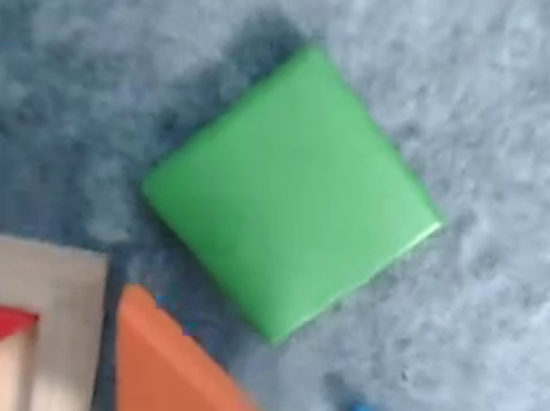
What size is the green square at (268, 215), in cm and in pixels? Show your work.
Real span ≈ 3.5 cm
Edge pixels: (204, 264), (381, 130)
Span in the image = sqrt((381 - 204)^2 + (264 - 130)^2) = 222 px
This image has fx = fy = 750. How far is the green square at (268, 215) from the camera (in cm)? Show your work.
Depth = focal length * real span / span in the image = 750 * 3.5 / 222 = 11.8 cm
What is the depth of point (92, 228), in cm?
13.1
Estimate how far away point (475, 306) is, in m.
0.134
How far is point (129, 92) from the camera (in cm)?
12.3
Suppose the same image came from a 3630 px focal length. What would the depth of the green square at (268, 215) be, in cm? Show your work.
Depth = focal length * real span / span in the image = 3630 * 3.5 / 222 = 57.2 cm
